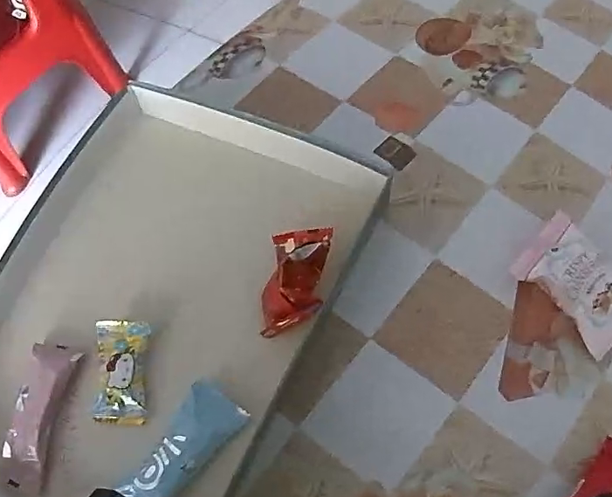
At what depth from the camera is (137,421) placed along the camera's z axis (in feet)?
0.97

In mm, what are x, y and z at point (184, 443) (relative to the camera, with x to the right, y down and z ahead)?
(-69, 105, 279)

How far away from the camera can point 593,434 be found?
266 millimetres

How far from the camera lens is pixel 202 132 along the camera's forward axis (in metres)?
0.39

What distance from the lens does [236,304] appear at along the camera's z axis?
0.33 meters

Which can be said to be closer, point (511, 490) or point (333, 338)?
point (511, 490)

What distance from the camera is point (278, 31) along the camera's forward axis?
1.423 feet

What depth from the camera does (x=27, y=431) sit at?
290 millimetres

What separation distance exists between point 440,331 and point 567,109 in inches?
8.28

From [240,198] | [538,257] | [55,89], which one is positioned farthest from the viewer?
[55,89]

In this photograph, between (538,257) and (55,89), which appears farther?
(55,89)

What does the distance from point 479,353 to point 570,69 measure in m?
0.26

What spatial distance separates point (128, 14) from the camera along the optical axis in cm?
137.4

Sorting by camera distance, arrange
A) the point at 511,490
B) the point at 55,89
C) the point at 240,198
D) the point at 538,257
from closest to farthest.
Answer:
the point at 511,490 < the point at 538,257 < the point at 240,198 < the point at 55,89

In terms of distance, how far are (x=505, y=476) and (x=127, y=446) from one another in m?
0.22

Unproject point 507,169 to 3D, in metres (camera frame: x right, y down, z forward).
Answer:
(0.137, -0.057, 0.352)

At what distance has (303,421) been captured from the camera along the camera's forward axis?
294 mm

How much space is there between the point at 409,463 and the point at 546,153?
23.5cm

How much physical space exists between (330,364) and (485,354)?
0.09m

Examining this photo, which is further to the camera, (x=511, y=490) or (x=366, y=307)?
(x=366, y=307)

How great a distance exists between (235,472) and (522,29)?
41.2 cm

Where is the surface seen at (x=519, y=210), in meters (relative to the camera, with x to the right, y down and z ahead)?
(0.140, -0.029, 0.337)

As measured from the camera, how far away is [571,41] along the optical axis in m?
0.41
